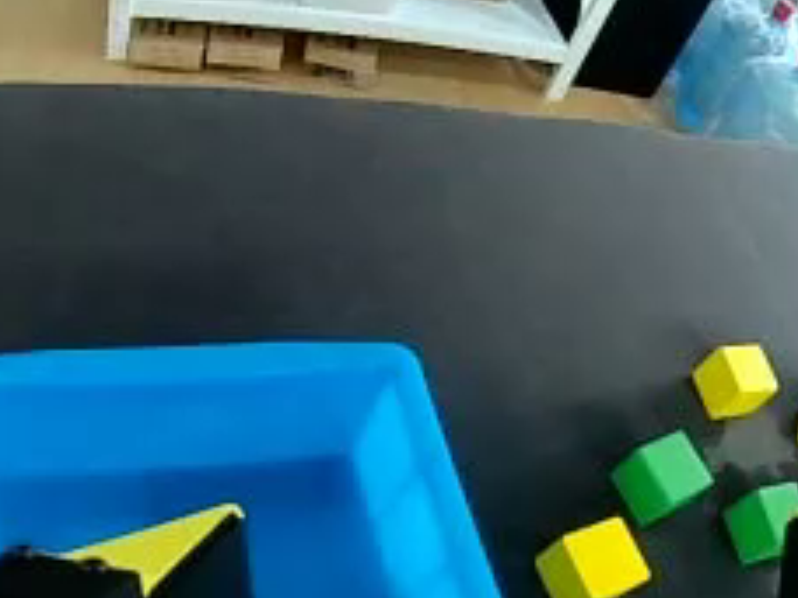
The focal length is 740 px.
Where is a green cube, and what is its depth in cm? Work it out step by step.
Pixel: (663, 473)
Opposite edges: (622, 499), (697, 454)
Span in pixels = √((697 − 622)² + (499 − 454)²) = 87 px
Physical span ≈ 4.0 cm
Depth = focal length × physical span ÷ span in pixels = 740 × 4.0 ÷ 87 = 34.0 cm
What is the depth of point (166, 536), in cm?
9.3
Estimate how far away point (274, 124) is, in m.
0.40
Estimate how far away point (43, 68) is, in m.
1.31
